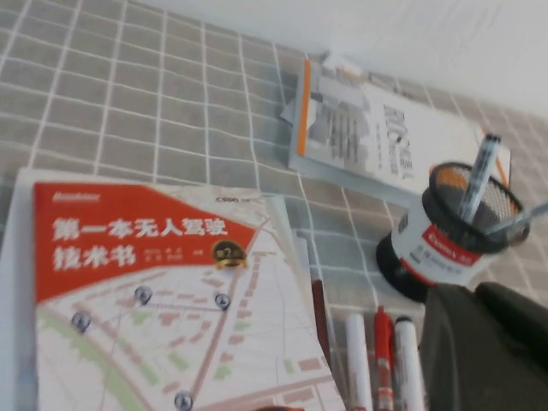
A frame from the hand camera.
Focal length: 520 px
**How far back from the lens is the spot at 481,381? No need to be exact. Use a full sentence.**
In this image, the depth of the spot at 481,381 is roughly 0.07 m.

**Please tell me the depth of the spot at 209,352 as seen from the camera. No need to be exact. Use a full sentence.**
The scene depth at the spot at 209,352 is 0.32 m.

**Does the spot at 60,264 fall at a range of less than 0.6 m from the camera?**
Yes.

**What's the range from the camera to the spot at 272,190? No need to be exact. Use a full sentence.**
From where the picture was taken, the spot at 272,190 is about 0.50 m away.

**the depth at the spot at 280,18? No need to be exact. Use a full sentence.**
The range from the camera to the spot at 280,18 is 0.69 m.

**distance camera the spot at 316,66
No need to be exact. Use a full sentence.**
The range from the camera to the spot at 316,66 is 0.64 m.

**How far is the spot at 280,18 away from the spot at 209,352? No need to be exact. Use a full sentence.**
The real-world distance between the spot at 280,18 and the spot at 209,352 is approximately 0.51 m.

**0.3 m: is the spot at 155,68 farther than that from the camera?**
Yes.

